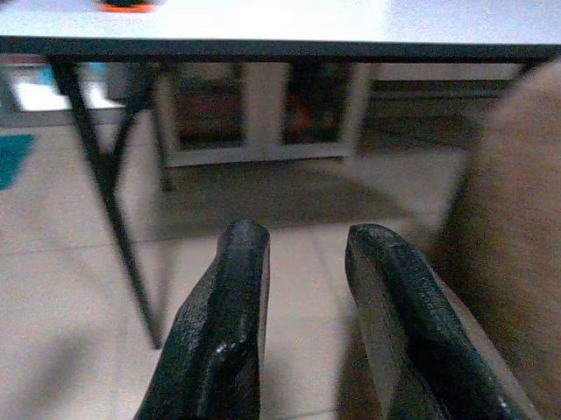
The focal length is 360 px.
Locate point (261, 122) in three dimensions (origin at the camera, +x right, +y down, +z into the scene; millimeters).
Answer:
(-62, -264, 1131)

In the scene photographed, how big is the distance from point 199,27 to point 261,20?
7.4 centimetres

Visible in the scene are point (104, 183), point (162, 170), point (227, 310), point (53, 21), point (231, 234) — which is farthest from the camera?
point (162, 170)

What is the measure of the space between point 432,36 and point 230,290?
0.43 m

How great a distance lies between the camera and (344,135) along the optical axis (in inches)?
48.28

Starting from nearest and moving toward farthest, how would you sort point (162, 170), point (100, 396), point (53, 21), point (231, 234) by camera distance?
point (231, 234) < point (53, 21) < point (100, 396) < point (162, 170)

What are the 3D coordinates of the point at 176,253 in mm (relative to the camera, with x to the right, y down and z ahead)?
(-288, 131, 978)

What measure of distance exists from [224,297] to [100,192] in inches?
20.84

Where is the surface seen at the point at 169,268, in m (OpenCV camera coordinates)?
(-0.296, 0.166, 0.942)

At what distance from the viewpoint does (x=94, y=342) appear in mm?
808

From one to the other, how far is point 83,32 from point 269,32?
17.9 cm

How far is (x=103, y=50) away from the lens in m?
0.33

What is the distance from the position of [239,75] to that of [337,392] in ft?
2.83

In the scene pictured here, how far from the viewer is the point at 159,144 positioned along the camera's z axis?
104.8cm

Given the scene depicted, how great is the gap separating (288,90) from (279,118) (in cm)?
9.1

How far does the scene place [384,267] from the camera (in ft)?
0.24

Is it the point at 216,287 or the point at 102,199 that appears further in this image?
the point at 102,199

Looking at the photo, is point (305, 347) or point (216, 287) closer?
point (216, 287)

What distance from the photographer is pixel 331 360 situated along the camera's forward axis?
81.5 cm

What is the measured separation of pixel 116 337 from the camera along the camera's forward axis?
81.8 cm

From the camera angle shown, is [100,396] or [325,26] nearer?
[325,26]

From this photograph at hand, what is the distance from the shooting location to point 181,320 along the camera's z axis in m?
0.06

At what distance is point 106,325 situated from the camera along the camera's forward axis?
2.734 feet
